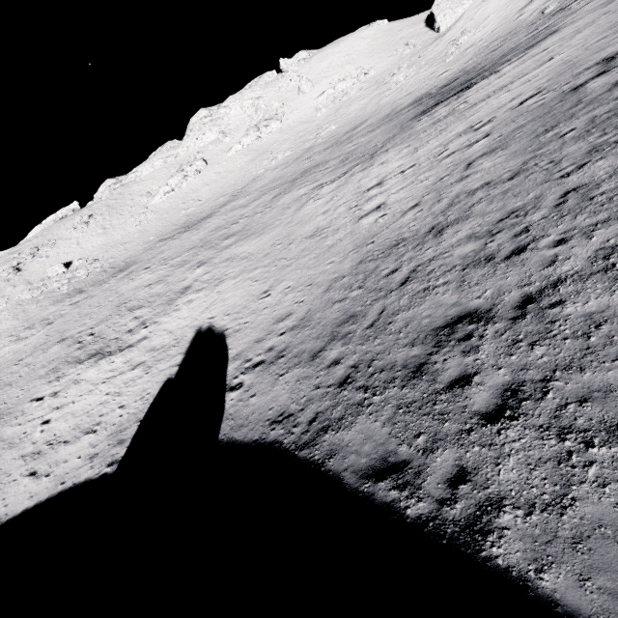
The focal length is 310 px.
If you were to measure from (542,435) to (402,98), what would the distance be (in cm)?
4538

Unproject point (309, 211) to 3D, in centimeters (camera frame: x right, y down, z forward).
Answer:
(4, -712, 2267)

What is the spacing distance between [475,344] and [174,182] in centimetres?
5842

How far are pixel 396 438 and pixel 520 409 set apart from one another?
239 centimetres

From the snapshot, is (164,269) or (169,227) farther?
(169,227)

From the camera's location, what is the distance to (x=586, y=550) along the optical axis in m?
3.76

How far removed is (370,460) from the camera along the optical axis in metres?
6.57

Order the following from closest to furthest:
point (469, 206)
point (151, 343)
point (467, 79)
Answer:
1. point (469, 206)
2. point (151, 343)
3. point (467, 79)

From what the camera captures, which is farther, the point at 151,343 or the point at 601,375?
the point at 151,343

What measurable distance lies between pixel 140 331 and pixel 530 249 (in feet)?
75.5

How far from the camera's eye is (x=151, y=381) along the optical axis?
16.8 metres

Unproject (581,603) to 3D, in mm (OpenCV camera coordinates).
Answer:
(3079, 3330, 3488)

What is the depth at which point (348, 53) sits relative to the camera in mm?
59406

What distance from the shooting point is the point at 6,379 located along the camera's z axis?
24.9m

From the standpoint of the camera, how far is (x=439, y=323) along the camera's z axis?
8234 mm

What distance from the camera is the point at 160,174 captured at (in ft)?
197

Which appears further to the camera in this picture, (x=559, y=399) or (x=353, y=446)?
(x=353, y=446)

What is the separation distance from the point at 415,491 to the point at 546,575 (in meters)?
1.98

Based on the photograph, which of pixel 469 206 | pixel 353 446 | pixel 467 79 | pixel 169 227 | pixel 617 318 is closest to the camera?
pixel 617 318

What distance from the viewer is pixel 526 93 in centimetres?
1516

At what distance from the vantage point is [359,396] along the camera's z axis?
8.16 metres

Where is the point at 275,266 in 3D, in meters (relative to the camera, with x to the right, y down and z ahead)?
(-2.10, -2.70, 19.44)

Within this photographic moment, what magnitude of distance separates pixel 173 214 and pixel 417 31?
52.4 m
